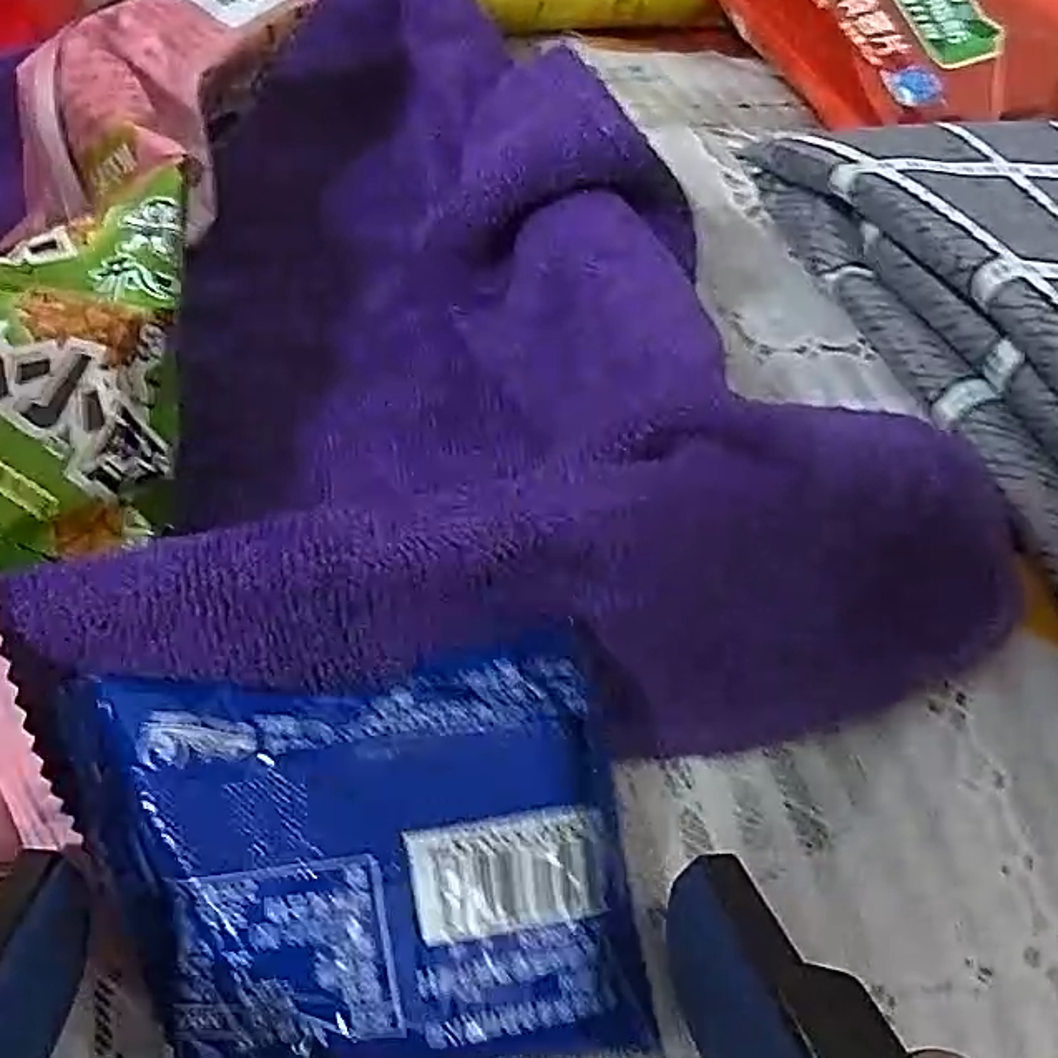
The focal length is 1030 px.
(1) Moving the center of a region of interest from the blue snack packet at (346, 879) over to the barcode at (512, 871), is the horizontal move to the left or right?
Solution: right
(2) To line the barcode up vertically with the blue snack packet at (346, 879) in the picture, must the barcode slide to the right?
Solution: no
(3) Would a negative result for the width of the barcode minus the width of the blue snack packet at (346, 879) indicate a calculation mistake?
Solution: no
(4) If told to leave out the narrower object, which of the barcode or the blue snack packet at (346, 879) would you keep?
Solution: the blue snack packet
